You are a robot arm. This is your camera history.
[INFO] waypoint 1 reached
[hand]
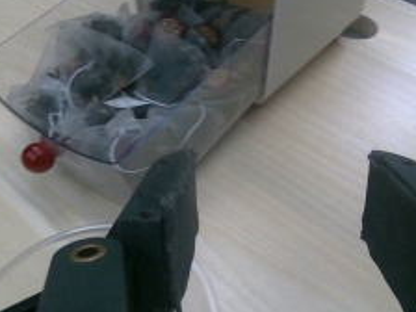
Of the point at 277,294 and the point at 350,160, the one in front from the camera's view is the point at 277,294.
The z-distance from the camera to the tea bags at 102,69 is 24.0 centimeters.
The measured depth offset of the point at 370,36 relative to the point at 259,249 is 13.8 centimeters.
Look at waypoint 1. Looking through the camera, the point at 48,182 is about 26.0 centimeters away.
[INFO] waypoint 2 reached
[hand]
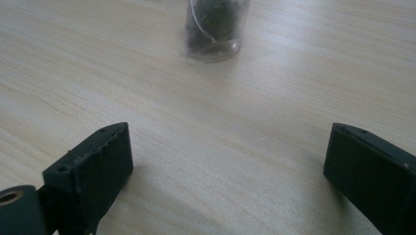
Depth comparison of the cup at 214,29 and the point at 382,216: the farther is the cup at 214,29.
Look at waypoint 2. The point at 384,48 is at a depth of 15.4 centimeters.
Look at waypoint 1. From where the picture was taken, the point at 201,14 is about 28.0 centimeters away.
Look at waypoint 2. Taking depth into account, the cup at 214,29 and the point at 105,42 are 8.6 centimeters apart.
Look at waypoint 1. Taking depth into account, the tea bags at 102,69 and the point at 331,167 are 15.7 centimeters apart.
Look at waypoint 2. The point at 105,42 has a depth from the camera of 15.9 centimeters.
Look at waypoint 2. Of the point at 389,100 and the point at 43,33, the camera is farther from the point at 43,33.
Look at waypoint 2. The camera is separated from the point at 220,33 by 13.1 centimeters.
